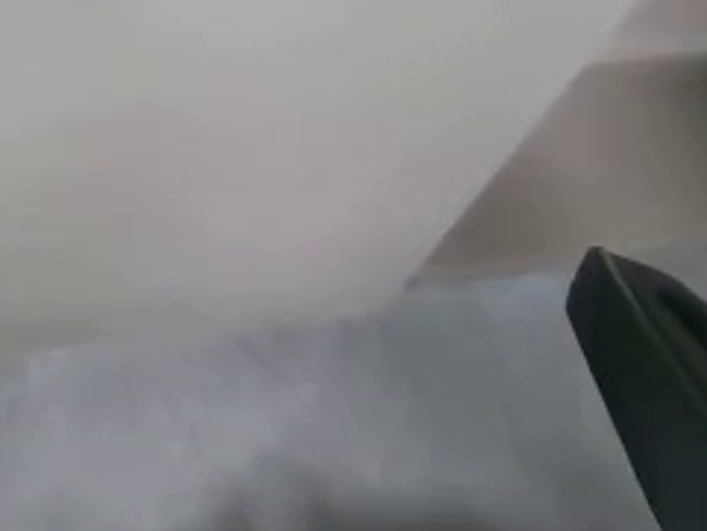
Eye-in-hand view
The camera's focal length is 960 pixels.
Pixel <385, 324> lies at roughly 84.2 cm from the camera.
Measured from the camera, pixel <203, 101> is 33.6 cm away.
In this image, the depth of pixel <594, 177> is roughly 78.7 cm.
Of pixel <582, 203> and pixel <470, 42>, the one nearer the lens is pixel <470, 42>.
